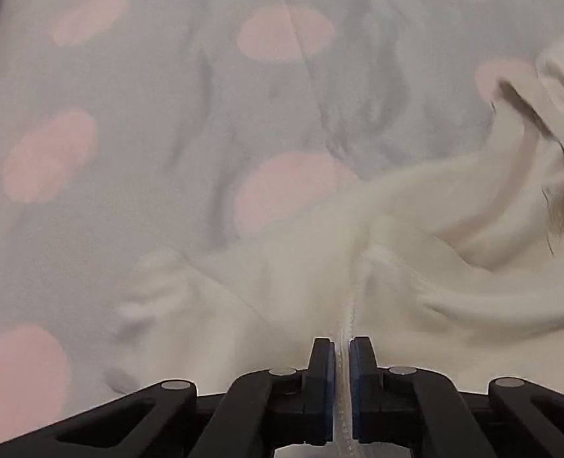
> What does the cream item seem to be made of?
Soft fabric
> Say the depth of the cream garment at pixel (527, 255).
about 23.9 cm
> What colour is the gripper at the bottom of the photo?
The gripper is black.
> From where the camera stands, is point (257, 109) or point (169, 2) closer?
point (257, 109)
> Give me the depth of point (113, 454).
about 7.0 cm
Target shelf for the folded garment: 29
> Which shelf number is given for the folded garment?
The folded garment should go on shelf 29.
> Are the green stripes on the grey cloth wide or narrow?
It has pink spots, not green stripes.
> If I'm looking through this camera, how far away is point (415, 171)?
about 26.7 cm
